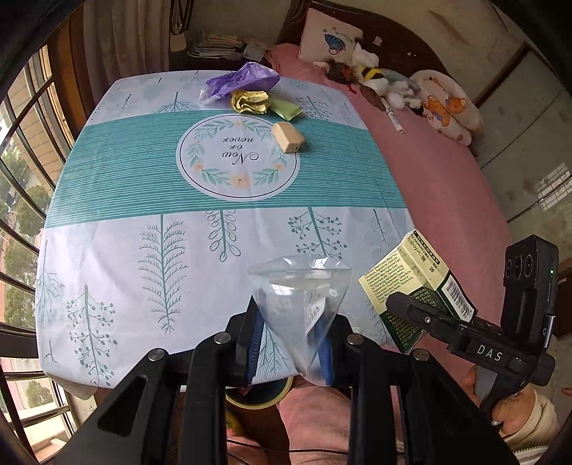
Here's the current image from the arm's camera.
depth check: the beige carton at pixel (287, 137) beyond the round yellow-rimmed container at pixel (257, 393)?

no

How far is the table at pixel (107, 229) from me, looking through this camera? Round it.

22 cm

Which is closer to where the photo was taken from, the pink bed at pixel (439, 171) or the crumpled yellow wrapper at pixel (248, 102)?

the crumpled yellow wrapper

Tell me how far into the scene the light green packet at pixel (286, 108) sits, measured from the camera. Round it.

39 cm

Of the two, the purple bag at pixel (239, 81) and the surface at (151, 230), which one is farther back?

the purple bag at pixel (239, 81)

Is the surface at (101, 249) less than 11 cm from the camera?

no

